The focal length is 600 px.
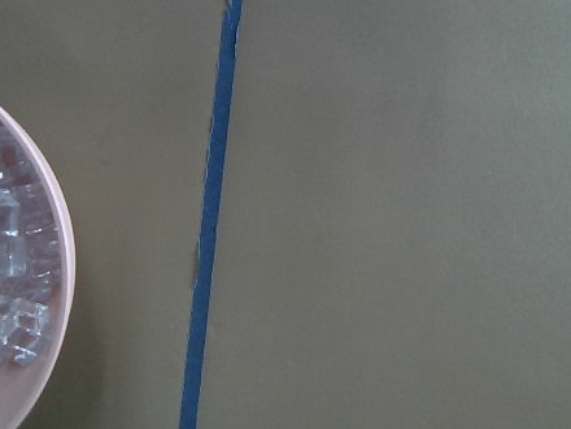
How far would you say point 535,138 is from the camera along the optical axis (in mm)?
358

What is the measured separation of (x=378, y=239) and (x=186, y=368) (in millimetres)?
136

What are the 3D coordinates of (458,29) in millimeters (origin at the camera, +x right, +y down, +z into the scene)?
(100, -107, 348)

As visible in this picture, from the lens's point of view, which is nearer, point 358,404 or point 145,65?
point 145,65

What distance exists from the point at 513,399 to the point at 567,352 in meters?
0.043

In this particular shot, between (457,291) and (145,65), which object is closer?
(145,65)

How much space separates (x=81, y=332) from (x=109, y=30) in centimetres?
17.5

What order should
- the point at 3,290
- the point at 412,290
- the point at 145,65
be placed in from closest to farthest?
the point at 3,290 < the point at 145,65 < the point at 412,290

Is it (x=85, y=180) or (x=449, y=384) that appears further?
(x=449, y=384)

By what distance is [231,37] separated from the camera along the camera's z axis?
33.8cm

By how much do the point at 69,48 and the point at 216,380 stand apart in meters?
0.210

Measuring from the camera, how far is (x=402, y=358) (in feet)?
1.199

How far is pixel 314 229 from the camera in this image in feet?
1.160

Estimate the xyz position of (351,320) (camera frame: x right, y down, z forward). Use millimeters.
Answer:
(38, 62, 361)

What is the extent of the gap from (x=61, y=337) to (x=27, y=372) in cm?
5.6

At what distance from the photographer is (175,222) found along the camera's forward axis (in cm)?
34.6

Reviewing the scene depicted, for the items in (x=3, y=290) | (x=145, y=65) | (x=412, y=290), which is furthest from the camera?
(x=412, y=290)

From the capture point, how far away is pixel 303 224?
35.3cm

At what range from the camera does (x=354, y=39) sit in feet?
1.127

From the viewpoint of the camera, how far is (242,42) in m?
0.339

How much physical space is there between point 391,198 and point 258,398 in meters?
0.141

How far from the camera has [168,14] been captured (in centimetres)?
33.4

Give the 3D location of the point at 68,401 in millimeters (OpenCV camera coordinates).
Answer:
(-127, 109, 351)
